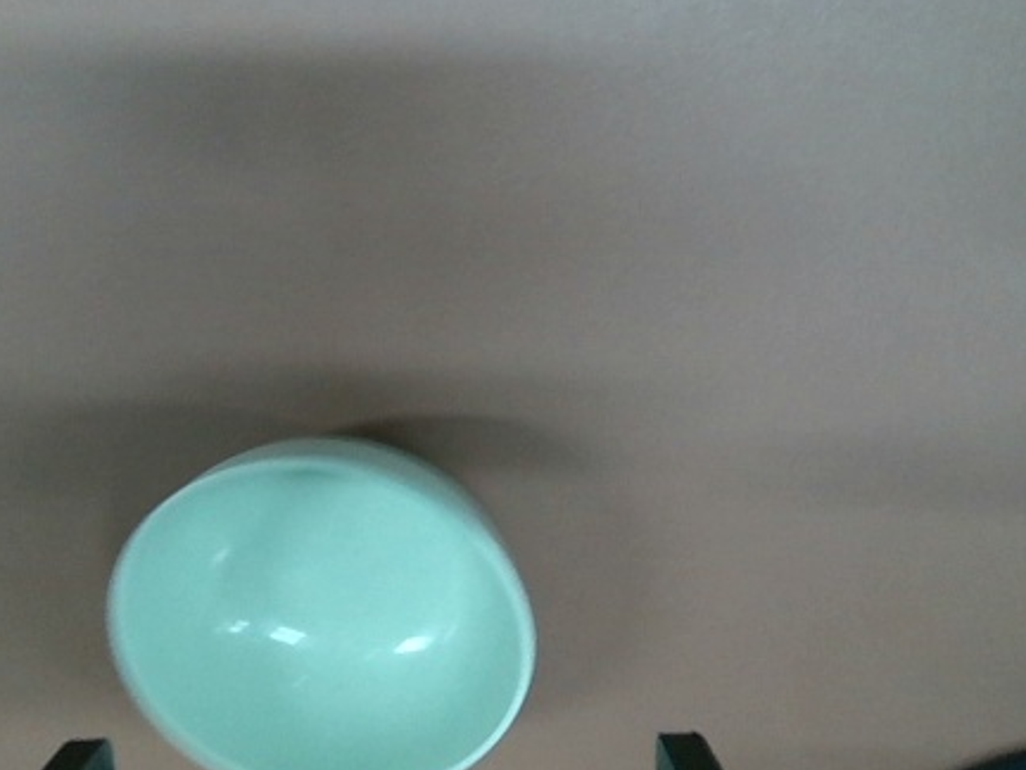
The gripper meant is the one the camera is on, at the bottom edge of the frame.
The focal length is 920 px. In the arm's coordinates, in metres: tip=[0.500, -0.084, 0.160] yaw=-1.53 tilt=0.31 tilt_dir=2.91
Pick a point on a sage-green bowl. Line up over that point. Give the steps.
Sage-green bowl: at (324, 621)
Spot straight below the gripper: (452, 397)
Offset right in the picture ~ -0.049 m
Offset up in the picture ~ -0.088 m
Picture right, in the arm's axes = (cos(yaw), sin(yaw)) = (cos(-1.53), sin(-1.53)) = (0.041, -0.999)
Picture up, in the arm's axes = (-sin(yaw), cos(yaw)) = (0.999, 0.041)
Move = offset right * picture right + offset up * picture up = -0.049 * (0.041, -0.999) + (-0.088) * (0.999, 0.041) = (-0.090, 0.045) m
New position = tip + move = (0.500, -0.084) + (-0.090, 0.045) = (0.410, -0.039) m
Distance to move = sqrt((-0.090)**2 + 0.045**2) = 0.101 m
Lined up before moving (within 0.02 m)? 0.101 >= 0.02, so no
